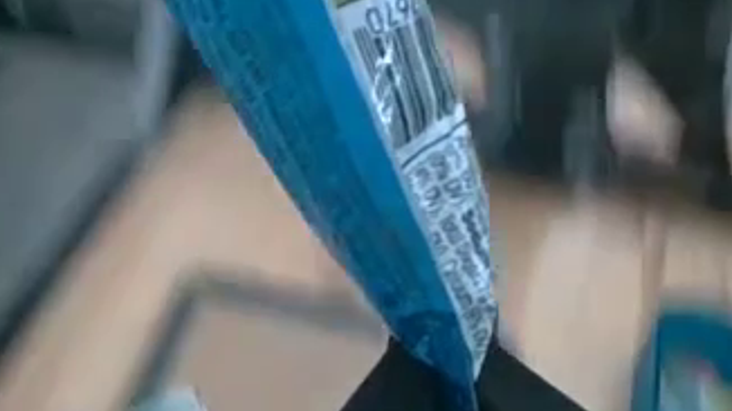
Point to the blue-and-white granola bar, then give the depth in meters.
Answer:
340,57, 0.076 metres
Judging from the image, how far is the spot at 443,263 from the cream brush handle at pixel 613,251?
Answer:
I can't tell, because I don't see any cream brush handle.
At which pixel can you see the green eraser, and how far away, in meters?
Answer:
No green eraser in view, so I can't say.
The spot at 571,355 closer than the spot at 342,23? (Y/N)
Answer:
N
